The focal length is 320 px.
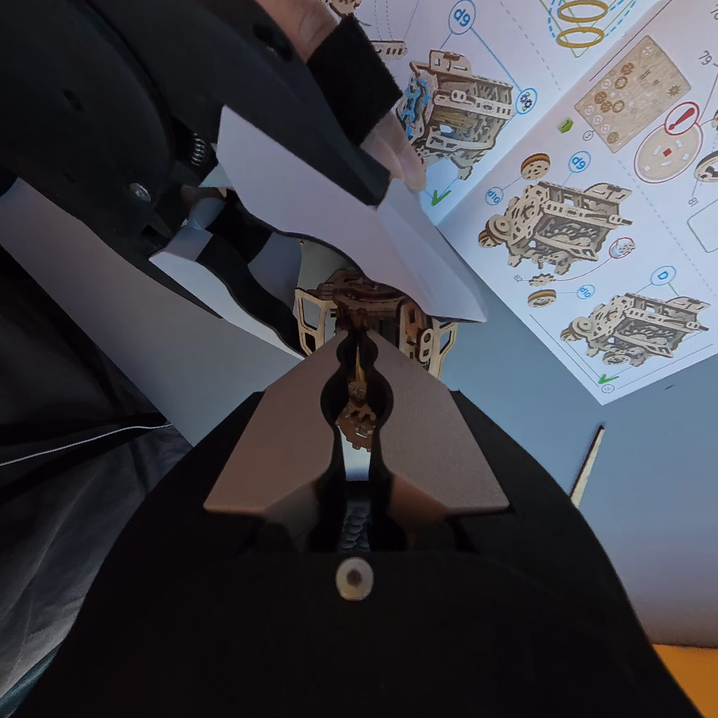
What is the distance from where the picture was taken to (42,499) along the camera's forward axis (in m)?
0.236

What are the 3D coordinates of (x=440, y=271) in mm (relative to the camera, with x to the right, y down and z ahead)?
(26, -28, 100)

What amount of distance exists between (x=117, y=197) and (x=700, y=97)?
21.4 cm

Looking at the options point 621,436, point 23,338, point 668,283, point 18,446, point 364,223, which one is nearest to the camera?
point 364,223

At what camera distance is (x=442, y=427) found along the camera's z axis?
0.083 meters

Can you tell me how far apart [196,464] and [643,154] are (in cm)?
20.3

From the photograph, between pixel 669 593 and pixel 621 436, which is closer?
pixel 621 436

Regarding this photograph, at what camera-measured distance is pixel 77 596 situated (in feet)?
0.807

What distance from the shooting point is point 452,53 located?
0.133m

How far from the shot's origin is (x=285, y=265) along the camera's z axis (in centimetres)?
16.9

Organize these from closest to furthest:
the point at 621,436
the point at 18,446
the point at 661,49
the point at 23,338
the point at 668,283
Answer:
the point at 661,49, the point at 668,283, the point at 621,436, the point at 18,446, the point at 23,338

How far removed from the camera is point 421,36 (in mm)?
134

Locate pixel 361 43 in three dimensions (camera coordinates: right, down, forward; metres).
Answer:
(0.001, -0.078, 0.078)

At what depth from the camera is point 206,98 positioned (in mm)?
69

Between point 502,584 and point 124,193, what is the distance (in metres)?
0.132

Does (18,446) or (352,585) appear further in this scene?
(18,446)

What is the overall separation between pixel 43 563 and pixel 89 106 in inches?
12.03

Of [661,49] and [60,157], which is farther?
[661,49]

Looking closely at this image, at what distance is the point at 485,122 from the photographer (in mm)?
142

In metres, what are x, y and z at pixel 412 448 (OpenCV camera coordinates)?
(0.013, 0.022, 0.077)

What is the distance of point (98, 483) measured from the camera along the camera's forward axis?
26.8 centimetres

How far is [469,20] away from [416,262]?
0.115m

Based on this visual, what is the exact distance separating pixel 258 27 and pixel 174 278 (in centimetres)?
9.6
